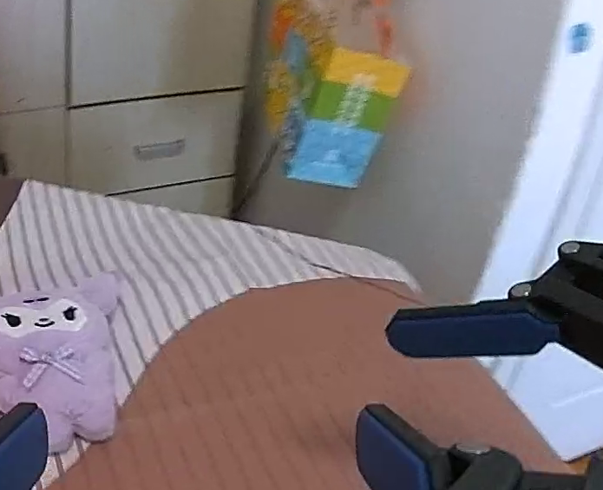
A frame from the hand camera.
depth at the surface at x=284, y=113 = 89.6 cm
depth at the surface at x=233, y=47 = 115.9 cm
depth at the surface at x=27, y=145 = 102.5 cm
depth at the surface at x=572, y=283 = 21.0 cm
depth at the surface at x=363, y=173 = 95.1 cm
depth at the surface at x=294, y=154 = 84.6 cm
